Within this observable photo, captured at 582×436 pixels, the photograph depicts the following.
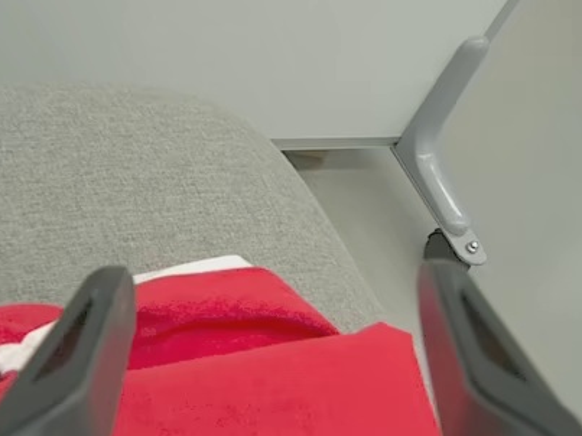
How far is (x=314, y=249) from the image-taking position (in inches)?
13.54

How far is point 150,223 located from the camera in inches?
12.25

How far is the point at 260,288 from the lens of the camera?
243mm

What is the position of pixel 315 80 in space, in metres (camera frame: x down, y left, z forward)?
(-0.160, -0.027, 0.833)

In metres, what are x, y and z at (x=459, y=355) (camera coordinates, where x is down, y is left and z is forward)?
(0.017, -0.020, 0.088)

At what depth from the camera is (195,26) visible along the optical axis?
0.70m

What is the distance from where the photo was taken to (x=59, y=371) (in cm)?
8.8

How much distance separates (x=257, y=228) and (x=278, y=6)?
0.45 meters

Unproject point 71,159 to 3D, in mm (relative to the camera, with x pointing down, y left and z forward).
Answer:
(-27, 101, 321)

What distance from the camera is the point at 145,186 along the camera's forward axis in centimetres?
32.8

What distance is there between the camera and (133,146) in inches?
13.62

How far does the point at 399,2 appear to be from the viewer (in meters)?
0.79

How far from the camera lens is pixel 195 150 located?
366 millimetres
